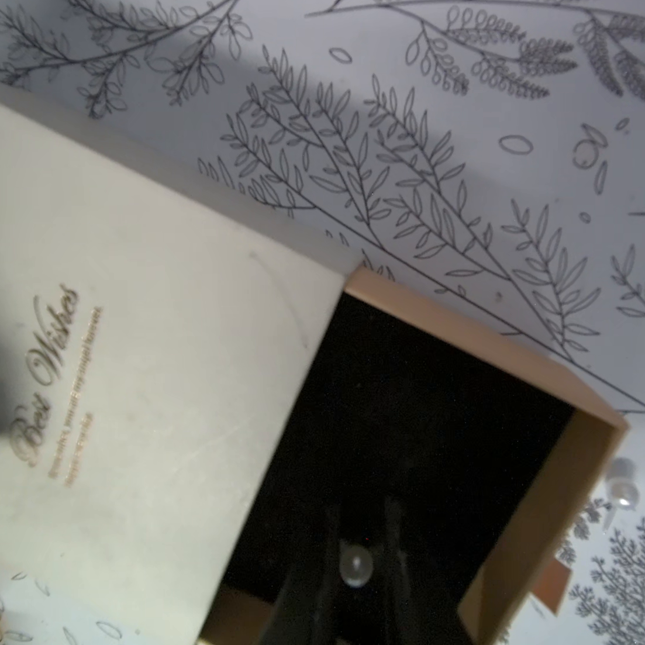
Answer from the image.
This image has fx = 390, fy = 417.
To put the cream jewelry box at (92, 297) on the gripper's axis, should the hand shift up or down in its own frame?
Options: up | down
up
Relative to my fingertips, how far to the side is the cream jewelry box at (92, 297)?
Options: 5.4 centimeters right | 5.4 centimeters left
5.4 centimeters left
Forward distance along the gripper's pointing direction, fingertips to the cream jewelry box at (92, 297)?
0.7 centimeters
